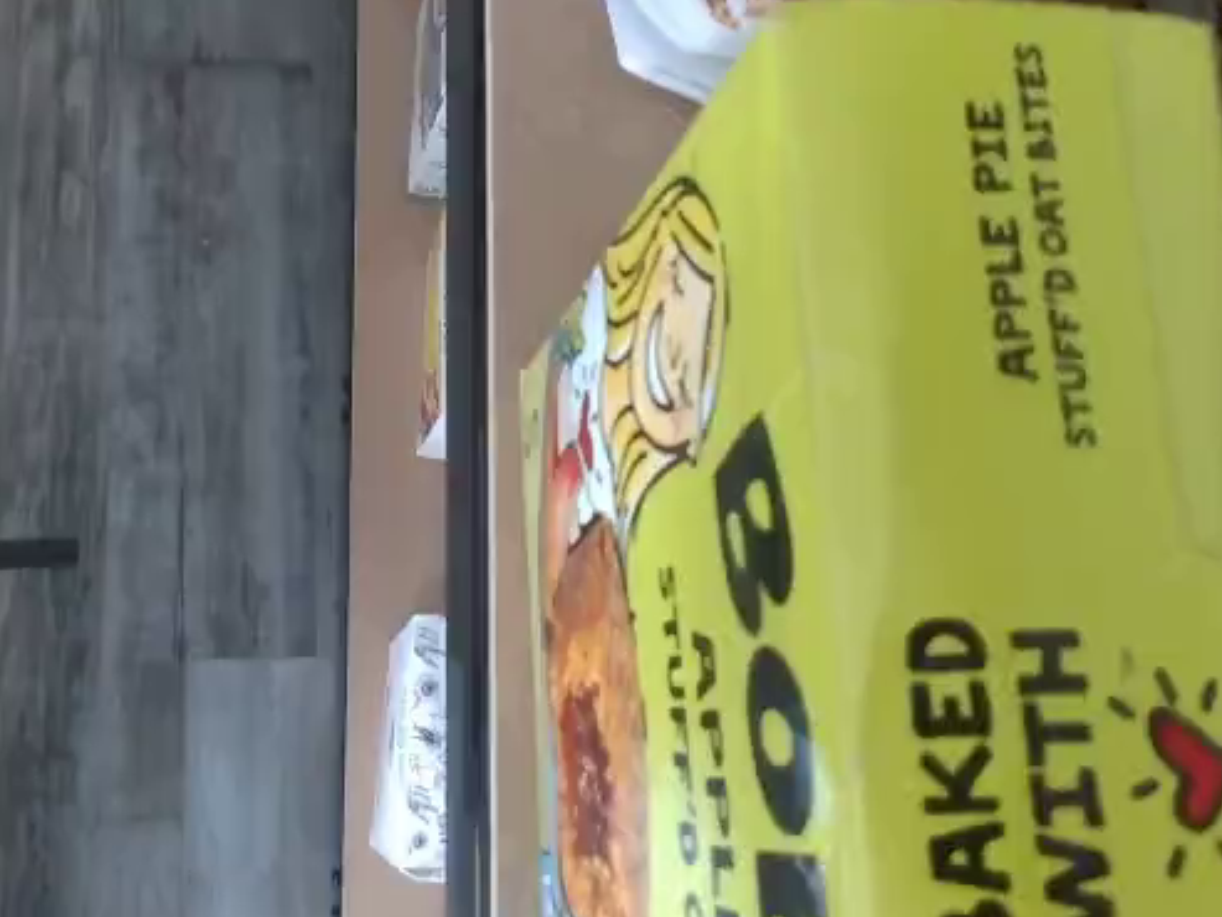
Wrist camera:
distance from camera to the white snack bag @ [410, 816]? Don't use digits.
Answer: Seventy-two centimetres.
